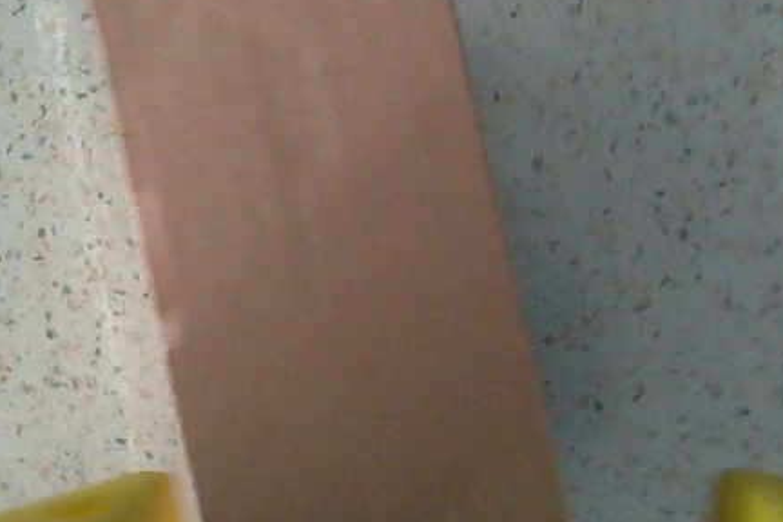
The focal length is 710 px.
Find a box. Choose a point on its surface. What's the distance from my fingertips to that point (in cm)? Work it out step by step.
Where the fingertips would meet: pixel (442, 506), depth ≈ 9.3 cm
Box: pixel (330, 272), depth ≈ 8.1 cm
Forward = object depth - fingertip depth = 8.1 - 9.3 = -1.2 cm
Right of the fingertips ≈ -1.3 cm
Down from the fingertips ≈ -3.1 cm
Distance = sqrt(forward^2 + right^2 + down^2) = sqrt((-1.2)^2 + (-1.3)^2 + (-3.1)^2) = 3.6 cm
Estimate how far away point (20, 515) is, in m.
0.077
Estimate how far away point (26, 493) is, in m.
0.190
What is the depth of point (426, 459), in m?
0.081
